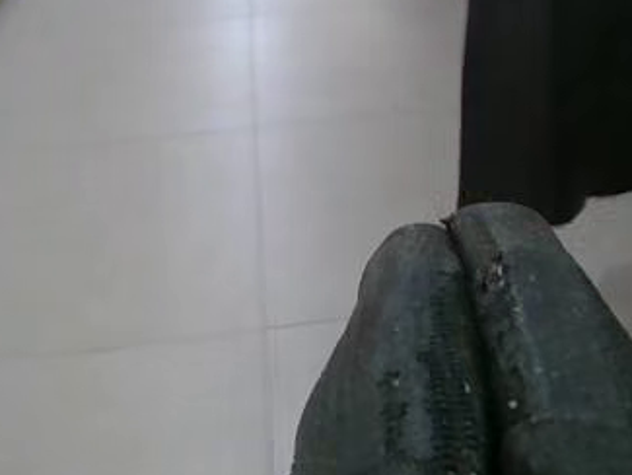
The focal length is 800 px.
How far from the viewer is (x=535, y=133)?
32.26 inches

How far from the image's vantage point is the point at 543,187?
0.862m

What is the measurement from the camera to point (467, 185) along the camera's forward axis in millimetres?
903

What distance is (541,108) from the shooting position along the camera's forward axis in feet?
2.617

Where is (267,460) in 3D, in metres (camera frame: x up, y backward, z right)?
(-0.257, -0.961, -0.053)

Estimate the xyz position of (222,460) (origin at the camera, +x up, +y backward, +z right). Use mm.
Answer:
(-256, -965, -105)

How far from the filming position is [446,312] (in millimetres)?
72

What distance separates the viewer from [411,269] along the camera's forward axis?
78 millimetres

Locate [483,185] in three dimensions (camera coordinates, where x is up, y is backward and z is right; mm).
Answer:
(59, -893, 193)

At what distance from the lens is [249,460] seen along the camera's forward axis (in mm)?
964

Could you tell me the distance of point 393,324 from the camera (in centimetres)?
7.1

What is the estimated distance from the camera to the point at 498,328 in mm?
70
